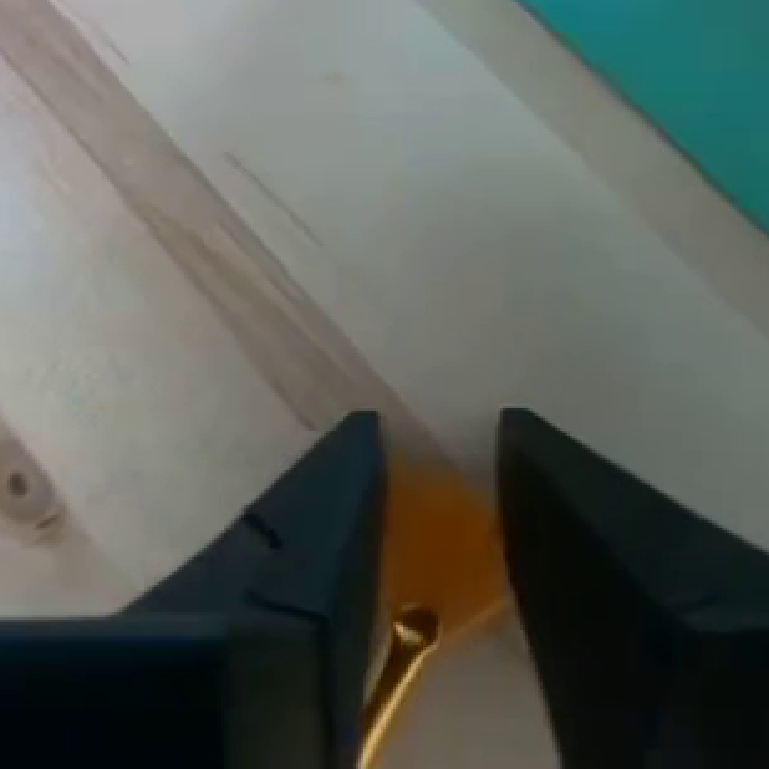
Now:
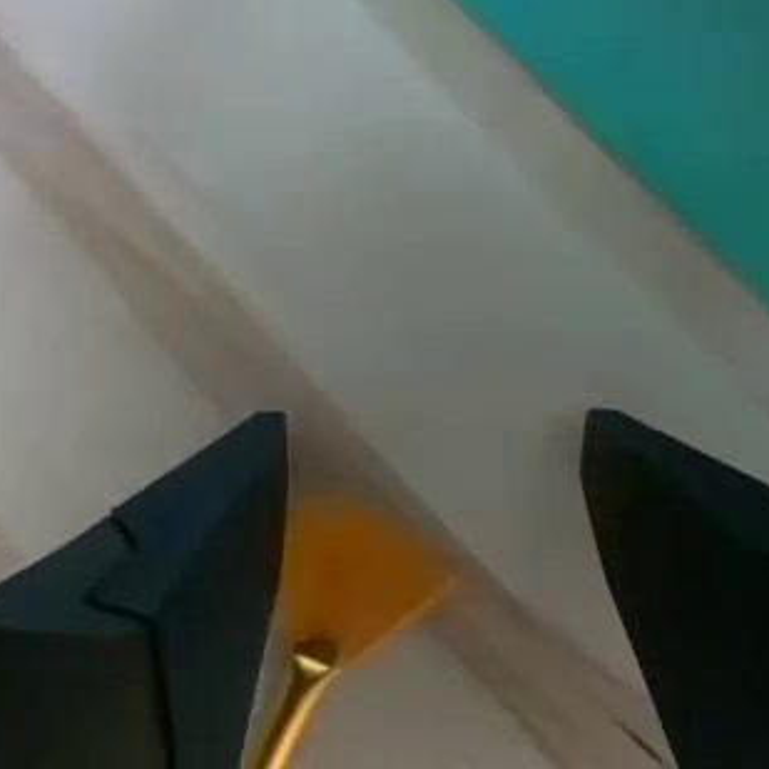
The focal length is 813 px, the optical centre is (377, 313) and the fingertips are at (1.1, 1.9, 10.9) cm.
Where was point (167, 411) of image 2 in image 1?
[248, 414]
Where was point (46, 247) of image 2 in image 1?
[138, 258]
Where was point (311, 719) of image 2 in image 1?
[410, 691]
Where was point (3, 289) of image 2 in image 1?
[98, 297]
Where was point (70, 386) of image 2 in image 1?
[160, 390]
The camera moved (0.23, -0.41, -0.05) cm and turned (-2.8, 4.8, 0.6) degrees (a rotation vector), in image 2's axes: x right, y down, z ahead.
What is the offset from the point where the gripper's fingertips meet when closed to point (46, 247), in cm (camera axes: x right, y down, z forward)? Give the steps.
Same point in image 1: (138, 258)
Lens distortion: small
Corrected for the turn = (138, 258) rotated by (2.8, -4.8, -0.6) degrees = (60, 219)
Shift in y = 219 - 247 = -28 px
Pixels from centre = 219 - 313 = -94 px
Depth = (focal length * move down - pixels from centre * move ahead) / shift = (813 * (-0.41) - (-94) * (-0.05)) / (-28) = (-333.33 - 4.7) / (-28) = -338.03 / (-28) = 12.1 cm
Right of the camera = (x - centre x) * depth / focal length = (46 - 377) * 12.1 / 813 = -4.9 cm
Down from the camera = (y - centre y) * depth / focal length = (247 - 313) * 12.1 / 813 = -1.0 cm
From the fingertips = (right, down, depth) - fingertips = (-4.9, -1.0, 12.1) - (1.1, 1.9, 10.9) = (-6.0, -2.9, 1.2) cm
Between the fingers? no
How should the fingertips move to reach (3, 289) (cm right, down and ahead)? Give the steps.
Same point in image 1: (98, 297)
Lens distortion: small
Corrected for the turn = (98, 297) rotated by (2.8, -4.8, -0.6) degrees = (18, 259)
Shift in y = 259 - 289 = -30 px
Pixels from centre = 259 - 313 = -54 px
Depth = (focal length * move down - pixels from centre * move ahead) / shift = (813 * (-0.41) - (-54) * (-0.05)) / (-30) = (-333.33 - 2.7) / (-30) = -336.03 / (-30) = 11.2 cm
Right of the camera = (x - centre x) * depth / focal length = (3 - 377) * 11.2 / 813 = -5.2 cm
Down from the camera = (y - centre y) * depth / focal length = (289 - 313) * 11.2 / 813 = -0.3 cm
From the fingertips = (right, down, depth) - fingertips = (-5.2, -0.3, 11.2) - (1.1, 1.9, 10.9) = (-6.3, -2.2, 0.3) cm
Between the fingers? no
